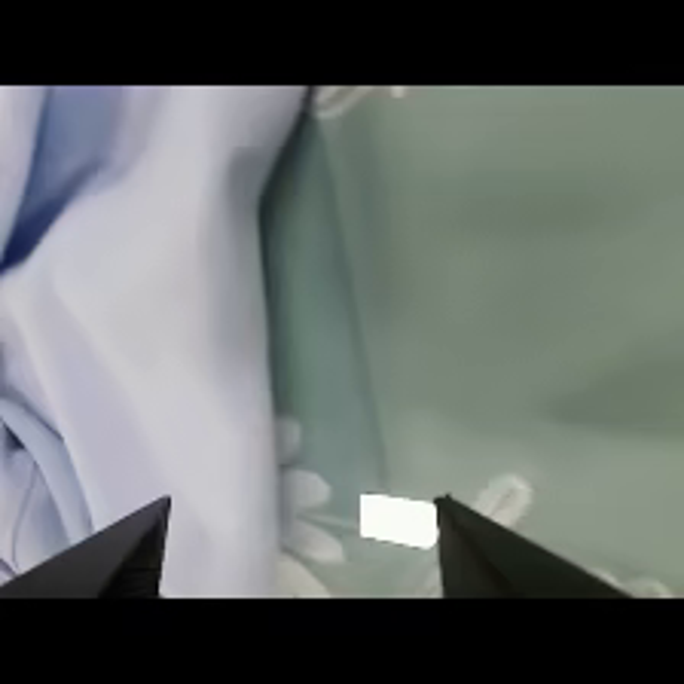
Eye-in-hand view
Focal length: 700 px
Q1. how far apart the spot at (361, 108) and the spot at (593, 432)
In mm, please.
A1. Going straight from the spot at (361, 108) to the spot at (593, 432) covers 95 mm.

Q2. Is the spot at (221, 410) nearer the camera than the spot at (593, 432), or is it the reverse?
A2. Comparing the spot at (221, 410) and the spot at (593, 432), the smaller distance from the camera belongs to the spot at (593, 432).

Q3. how far away is the spot at (361, 108) from the camera in this shot
In mm, please.
A3. The estimated depth of the spot at (361, 108) from the camera is 168 mm.

Q4. How far into the scene is the spot at (322, 160), counting from the camera, in mm?
A4. The image puts the spot at (322, 160) at a depth of 180 mm.

